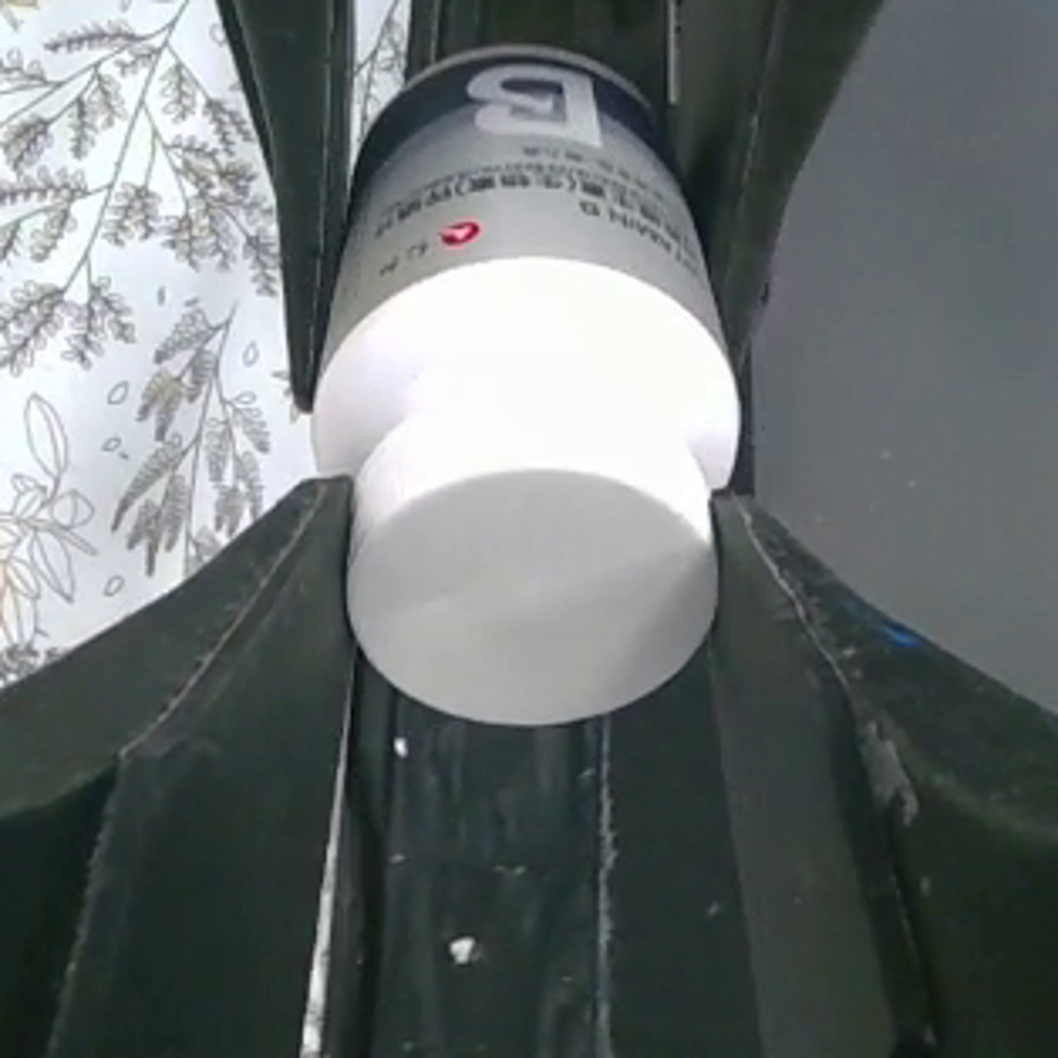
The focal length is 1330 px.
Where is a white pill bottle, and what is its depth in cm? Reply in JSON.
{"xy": [523, 382], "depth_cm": 13.4}
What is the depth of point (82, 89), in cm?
34.6
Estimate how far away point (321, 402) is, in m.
0.15
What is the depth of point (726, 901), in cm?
37.2
